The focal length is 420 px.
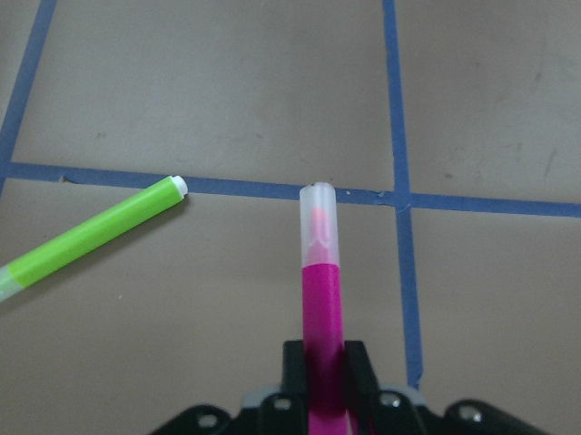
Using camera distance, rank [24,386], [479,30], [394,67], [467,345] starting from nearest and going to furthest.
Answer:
[24,386] → [467,345] → [394,67] → [479,30]

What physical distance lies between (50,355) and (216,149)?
14.5cm

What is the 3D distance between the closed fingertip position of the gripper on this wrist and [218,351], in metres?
0.08

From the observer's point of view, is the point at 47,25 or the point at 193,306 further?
the point at 47,25

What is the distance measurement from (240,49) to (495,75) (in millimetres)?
188

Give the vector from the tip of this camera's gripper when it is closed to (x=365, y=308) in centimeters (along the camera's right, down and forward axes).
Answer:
(3.0, -0.5, 8.2)

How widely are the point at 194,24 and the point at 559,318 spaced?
0.999 feet

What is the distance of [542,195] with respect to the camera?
0.28m

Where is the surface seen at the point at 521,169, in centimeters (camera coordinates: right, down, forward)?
(15.6, -3.3, 28.7)

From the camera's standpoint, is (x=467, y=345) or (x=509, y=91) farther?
(x=509, y=91)

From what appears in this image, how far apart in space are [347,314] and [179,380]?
96mm

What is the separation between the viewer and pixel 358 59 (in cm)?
30.2

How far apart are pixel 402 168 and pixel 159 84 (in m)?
0.17

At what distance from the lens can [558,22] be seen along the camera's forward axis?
1.119 feet

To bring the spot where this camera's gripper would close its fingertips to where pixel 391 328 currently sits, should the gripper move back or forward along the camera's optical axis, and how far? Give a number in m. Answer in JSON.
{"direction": "forward", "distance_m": 0.080}

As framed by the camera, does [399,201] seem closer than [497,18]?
Yes

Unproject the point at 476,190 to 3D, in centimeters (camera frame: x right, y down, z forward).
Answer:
(12.1, -1.8, 27.7)

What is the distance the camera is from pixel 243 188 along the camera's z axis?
0.843 ft

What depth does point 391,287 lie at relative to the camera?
248mm

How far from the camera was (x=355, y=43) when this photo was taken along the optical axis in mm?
306

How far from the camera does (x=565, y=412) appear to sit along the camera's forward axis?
0.24 meters

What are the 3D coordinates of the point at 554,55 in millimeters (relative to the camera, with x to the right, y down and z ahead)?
(204, -127, 327)

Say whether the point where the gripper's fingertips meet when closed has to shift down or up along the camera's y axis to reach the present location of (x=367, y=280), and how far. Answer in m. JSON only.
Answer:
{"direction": "up", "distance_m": 0.021}

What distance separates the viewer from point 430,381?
233 millimetres

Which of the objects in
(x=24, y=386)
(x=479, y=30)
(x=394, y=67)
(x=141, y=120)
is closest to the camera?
(x=24, y=386)

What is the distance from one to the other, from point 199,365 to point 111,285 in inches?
2.55

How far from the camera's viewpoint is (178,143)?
0.860ft
